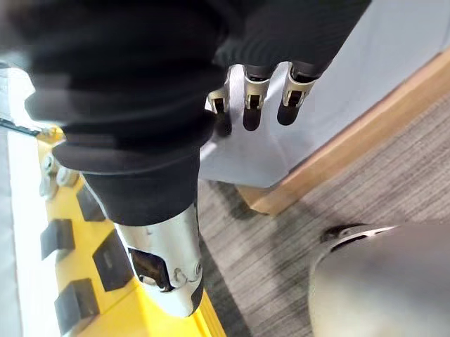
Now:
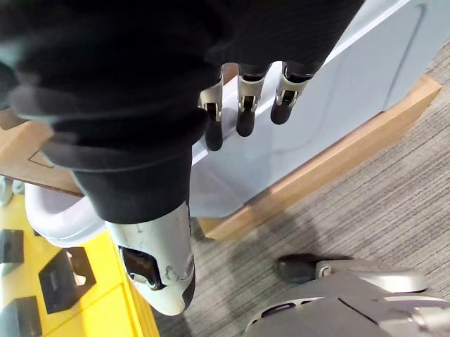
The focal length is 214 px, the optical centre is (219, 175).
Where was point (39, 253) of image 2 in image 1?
[88, 239]
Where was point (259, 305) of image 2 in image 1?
[307, 278]
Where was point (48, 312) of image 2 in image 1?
[106, 290]
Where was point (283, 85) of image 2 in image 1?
on the gripper
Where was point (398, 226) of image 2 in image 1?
out of view
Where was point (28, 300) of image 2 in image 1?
[83, 281]
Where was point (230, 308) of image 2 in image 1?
[277, 282]
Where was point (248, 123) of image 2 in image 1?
on the gripper
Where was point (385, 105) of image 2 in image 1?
[444, 46]
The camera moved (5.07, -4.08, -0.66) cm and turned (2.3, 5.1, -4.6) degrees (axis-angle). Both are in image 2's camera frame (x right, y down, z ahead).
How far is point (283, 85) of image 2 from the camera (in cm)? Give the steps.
Same point in image 1: it moves with the camera, so can't triangulate
Estimated depth: about 11.7 cm
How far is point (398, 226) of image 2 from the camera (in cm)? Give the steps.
Same point in image 1: out of view, so can't triangulate
Estimated depth: about 50.0 cm
